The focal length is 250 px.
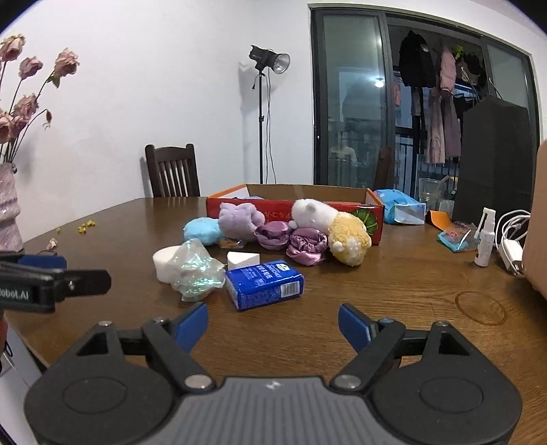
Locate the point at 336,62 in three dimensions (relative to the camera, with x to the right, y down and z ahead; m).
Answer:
(0.519, -1.548, 1.673)

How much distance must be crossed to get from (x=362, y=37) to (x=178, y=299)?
2.38m

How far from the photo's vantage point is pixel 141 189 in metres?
1.00

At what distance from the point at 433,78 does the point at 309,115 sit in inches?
57.13

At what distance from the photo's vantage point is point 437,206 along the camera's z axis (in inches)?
23.57

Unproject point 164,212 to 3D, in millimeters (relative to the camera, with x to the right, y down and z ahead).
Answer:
(-314, -100, 675)

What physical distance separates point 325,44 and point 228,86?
92.6 cm

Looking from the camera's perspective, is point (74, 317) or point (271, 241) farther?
point (271, 241)

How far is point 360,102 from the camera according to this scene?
1.78m

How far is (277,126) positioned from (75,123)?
61.00 inches

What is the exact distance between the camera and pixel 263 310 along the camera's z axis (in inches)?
9.81

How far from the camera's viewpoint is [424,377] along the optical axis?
0.169ft

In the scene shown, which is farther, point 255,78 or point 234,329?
point 255,78

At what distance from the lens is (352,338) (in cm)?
11.0

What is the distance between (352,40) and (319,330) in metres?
2.34

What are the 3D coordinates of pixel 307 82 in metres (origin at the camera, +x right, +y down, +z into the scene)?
(0.259, -1.314, 1.708)

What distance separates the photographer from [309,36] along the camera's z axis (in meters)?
1.55

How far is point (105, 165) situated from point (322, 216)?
86.9 centimetres

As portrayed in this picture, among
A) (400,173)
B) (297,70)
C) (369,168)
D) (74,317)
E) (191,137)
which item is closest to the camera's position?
(74,317)

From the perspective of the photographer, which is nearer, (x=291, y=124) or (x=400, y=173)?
(x=291, y=124)

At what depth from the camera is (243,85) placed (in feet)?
5.90

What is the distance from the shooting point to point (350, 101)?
1.80 meters

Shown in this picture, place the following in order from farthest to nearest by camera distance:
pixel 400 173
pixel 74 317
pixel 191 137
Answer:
pixel 400 173, pixel 191 137, pixel 74 317
